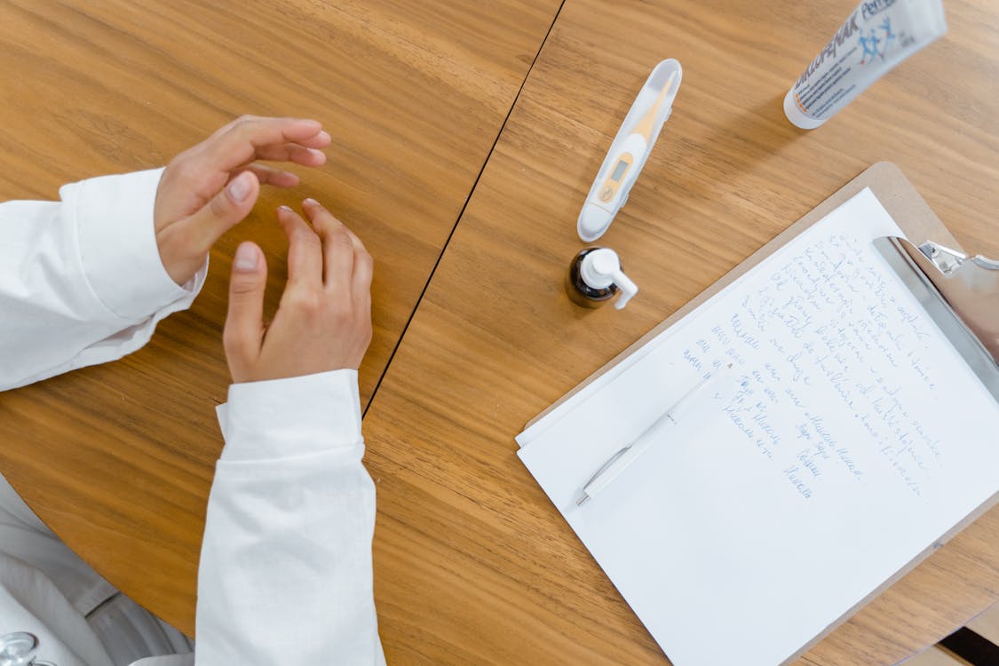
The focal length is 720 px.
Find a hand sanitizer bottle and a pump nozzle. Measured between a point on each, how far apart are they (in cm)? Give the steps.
Hand sanitizer bottle: at (598, 279), depth: about 45.9 cm
Pump nozzle: at (606, 273), depth: about 44.9 cm
Difference in the image plane: about 0.5 cm
Depth difference = 45.9 - 44.9 = 1.0 cm
Straight-line distance = sqrt(difference in the image plane^2 + depth difference^2) = sqrt(0.5^2 + 1.0^2) = 1.1 cm
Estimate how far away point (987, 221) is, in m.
0.519
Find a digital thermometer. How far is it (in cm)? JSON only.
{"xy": [630, 150], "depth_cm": 47.4}
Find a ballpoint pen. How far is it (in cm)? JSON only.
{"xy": [646, 439], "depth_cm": 48.3}
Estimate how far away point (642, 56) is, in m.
0.526
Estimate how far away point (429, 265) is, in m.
0.507
